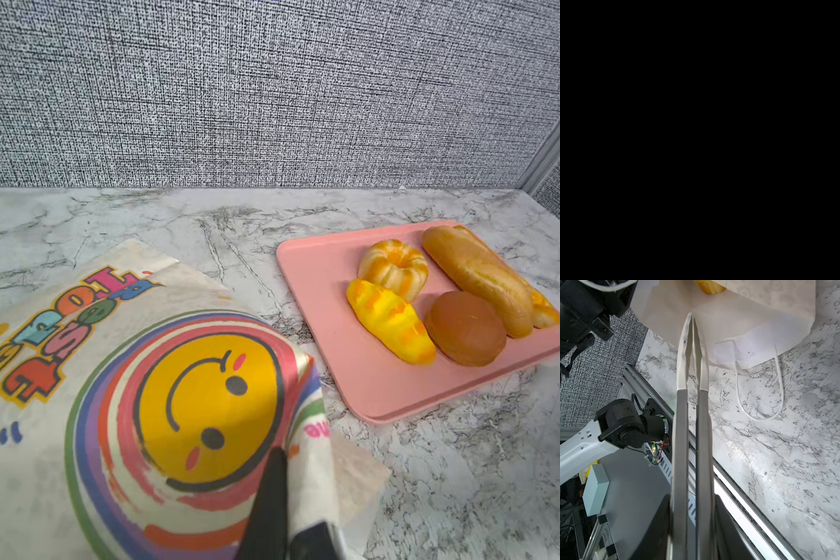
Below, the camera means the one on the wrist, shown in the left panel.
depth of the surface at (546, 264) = 56.0 cm.
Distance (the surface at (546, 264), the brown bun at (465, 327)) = 34.1 cm.
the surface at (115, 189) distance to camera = 50.4 cm.
